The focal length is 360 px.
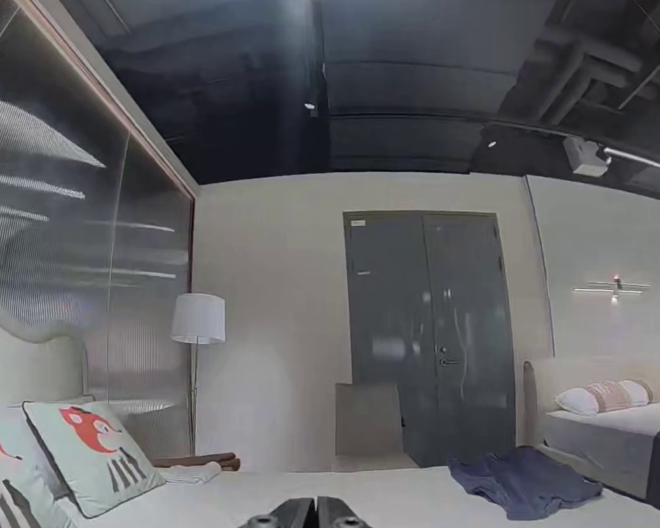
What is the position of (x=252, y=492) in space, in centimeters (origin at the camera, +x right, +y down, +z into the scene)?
(-24.6, 71.7, 97.2)

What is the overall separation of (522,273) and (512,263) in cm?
13.1

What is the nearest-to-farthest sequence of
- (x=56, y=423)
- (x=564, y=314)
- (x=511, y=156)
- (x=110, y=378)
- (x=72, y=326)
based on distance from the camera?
(x=56, y=423) → (x=72, y=326) → (x=110, y=378) → (x=564, y=314) → (x=511, y=156)

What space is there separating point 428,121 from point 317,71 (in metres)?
1.007

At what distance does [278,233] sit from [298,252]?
0.261m

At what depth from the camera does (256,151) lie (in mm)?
3567

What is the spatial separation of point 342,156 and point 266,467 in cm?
278.6

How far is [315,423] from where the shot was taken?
2729 millimetres

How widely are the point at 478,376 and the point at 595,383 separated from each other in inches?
43.74

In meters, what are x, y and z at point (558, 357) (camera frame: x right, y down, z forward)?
(2.103, 0.728, 2.830)

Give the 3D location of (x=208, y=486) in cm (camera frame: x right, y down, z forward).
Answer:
(-41.8, 74.4, 101.9)

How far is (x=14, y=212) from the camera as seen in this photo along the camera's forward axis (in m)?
1.136

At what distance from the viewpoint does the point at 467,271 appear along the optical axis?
3.133 m

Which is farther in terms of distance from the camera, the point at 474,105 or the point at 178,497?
the point at 474,105

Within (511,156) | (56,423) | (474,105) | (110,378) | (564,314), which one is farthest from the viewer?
(511,156)

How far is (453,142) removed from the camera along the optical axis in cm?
302.2

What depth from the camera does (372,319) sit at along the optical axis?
3014 millimetres

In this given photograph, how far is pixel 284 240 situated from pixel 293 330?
82.0 cm

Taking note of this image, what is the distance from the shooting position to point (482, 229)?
325.2cm

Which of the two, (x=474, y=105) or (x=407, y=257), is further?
(x=407, y=257)

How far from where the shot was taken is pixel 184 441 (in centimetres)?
238.1

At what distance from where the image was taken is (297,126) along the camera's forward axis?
3627 millimetres

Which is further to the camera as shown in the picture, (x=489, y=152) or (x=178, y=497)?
(x=489, y=152)
